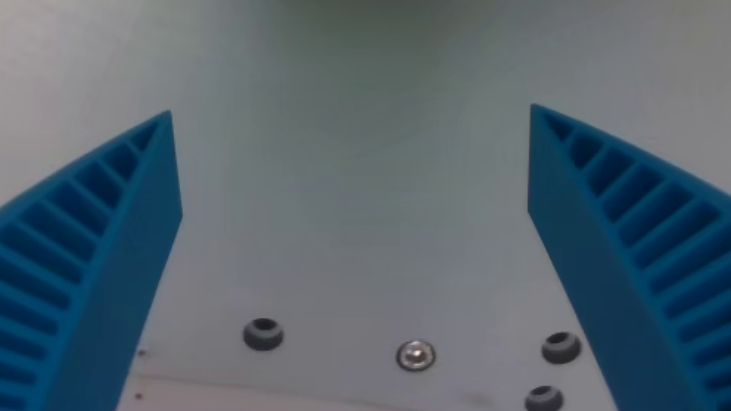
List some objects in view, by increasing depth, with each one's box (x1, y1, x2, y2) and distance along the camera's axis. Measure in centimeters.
black rubber grommet: [243, 318, 284, 352], 40.2 cm
silver metal screw: [396, 340, 436, 373], 40.8 cm
black rubber grommet: [541, 333, 582, 365], 40.8 cm

